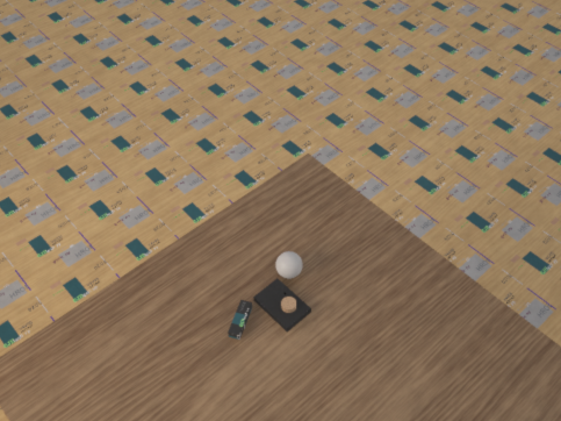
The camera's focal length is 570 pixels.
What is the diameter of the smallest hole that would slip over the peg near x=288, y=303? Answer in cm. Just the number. 3.1
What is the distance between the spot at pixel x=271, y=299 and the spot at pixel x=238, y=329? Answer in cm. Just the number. 9.5
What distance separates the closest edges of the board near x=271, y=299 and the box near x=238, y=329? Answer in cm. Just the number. 1.2
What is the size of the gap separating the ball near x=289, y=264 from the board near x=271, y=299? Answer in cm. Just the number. 0.9
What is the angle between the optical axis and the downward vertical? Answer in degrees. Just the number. 40
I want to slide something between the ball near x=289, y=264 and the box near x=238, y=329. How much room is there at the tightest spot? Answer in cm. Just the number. 8.6
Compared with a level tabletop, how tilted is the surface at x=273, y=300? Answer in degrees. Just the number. 0
